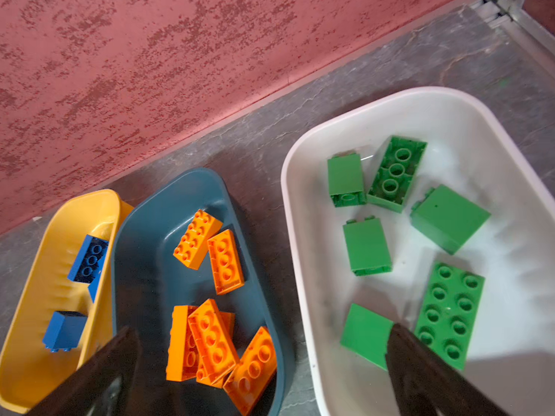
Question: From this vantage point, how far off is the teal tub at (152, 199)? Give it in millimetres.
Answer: ~297 millimetres.

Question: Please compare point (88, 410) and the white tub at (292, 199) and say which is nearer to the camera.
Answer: Point (88, 410).

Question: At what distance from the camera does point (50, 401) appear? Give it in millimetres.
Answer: ~60 millimetres.

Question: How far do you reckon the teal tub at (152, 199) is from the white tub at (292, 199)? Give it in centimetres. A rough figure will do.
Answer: ~18 centimetres.

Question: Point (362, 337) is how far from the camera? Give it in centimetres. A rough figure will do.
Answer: ~20 centimetres.

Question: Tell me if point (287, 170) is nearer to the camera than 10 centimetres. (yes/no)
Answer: No.

